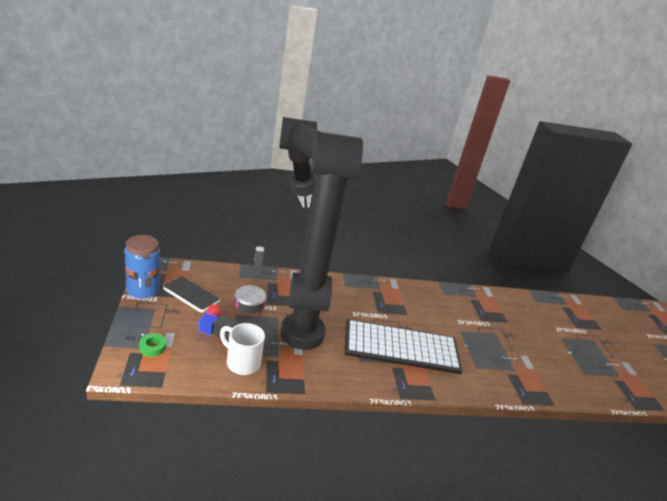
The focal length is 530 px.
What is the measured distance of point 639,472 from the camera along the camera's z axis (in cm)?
226.8

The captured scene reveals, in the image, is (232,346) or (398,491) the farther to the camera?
(398,491)

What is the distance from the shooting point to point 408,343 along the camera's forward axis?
1.382 m

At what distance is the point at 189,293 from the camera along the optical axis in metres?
1.411

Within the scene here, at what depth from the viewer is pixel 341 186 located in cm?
110.6

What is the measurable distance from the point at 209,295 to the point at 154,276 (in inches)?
5.95

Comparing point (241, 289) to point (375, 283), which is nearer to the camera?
point (241, 289)

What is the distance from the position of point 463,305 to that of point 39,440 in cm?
157.2

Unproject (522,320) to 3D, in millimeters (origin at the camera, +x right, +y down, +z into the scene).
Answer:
(567, 209, 1590)

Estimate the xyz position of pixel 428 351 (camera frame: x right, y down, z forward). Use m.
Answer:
(0.245, 0.263, 1.372)

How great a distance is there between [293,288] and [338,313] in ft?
0.861

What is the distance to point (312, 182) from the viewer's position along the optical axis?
5.082ft

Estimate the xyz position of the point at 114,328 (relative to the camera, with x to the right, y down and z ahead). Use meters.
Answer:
(-0.524, 0.186, 1.266)

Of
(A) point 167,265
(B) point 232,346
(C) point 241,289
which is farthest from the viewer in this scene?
(A) point 167,265

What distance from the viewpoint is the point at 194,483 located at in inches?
73.71

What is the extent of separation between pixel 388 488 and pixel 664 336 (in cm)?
109.2

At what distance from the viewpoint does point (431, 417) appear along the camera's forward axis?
2.325 meters

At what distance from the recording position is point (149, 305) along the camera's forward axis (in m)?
1.358

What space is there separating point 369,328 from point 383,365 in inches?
4.69

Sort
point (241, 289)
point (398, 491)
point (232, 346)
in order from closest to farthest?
point (232, 346), point (241, 289), point (398, 491)

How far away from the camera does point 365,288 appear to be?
158.7cm

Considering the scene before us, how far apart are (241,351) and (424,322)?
563mm

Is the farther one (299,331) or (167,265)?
(167,265)
